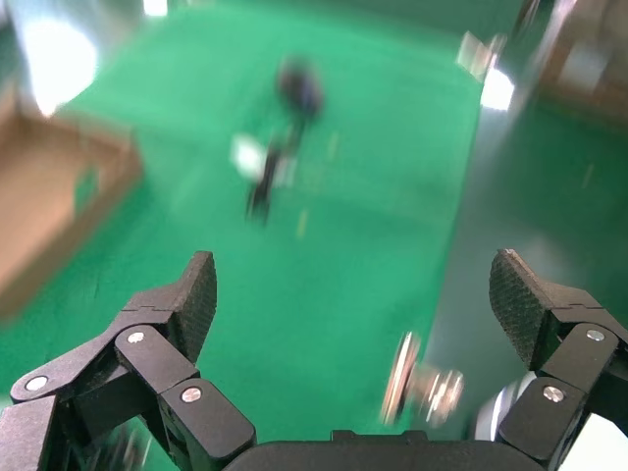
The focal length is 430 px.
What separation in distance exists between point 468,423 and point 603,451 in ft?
0.40

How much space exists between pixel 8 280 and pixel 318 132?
0.34 m

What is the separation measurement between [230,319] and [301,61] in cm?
35.0

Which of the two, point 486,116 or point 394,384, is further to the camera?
point 486,116

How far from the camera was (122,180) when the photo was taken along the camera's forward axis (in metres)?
0.44

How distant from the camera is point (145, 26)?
0.58 meters

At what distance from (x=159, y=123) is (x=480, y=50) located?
0.44 metres

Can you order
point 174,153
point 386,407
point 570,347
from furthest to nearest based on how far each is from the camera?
point 174,153
point 386,407
point 570,347

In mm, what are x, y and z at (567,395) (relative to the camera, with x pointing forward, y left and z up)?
(80, -49, -31)

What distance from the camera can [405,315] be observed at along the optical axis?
398 mm

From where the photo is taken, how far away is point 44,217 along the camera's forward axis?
17.03 inches

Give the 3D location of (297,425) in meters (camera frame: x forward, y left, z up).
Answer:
(0.350, 0.013, -0.157)

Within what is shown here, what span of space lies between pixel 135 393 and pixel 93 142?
0.43 metres

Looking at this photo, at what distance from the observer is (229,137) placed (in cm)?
49.0

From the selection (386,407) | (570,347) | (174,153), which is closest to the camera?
(570,347)

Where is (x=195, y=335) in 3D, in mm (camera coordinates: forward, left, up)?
(132, 36, -31)

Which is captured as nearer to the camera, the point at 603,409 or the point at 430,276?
the point at 603,409

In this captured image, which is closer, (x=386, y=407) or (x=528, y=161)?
(x=386, y=407)

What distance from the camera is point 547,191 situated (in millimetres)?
478

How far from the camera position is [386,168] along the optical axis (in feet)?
1.57

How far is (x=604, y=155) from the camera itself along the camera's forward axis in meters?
0.51

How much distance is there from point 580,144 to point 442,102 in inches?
7.00

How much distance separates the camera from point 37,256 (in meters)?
0.39
